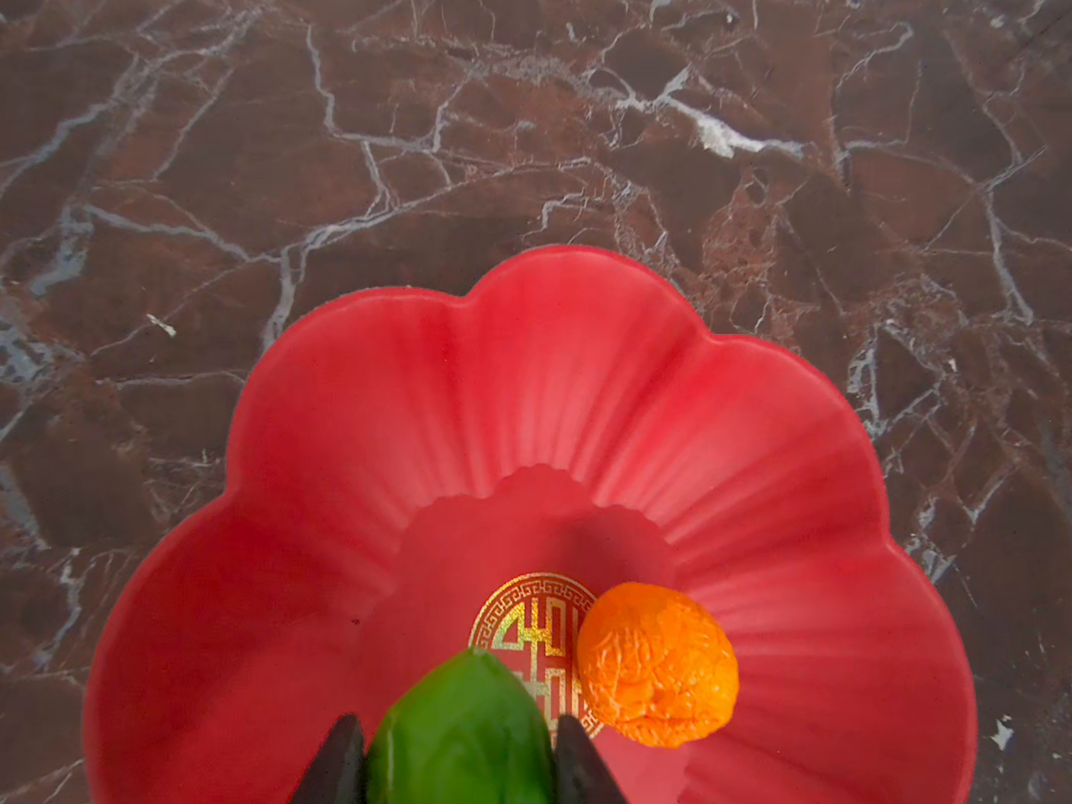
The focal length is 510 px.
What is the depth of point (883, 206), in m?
0.285
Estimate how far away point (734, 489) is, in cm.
20.0
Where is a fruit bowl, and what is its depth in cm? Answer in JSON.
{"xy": [522, 376], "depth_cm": 18.8}
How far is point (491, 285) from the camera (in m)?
0.165
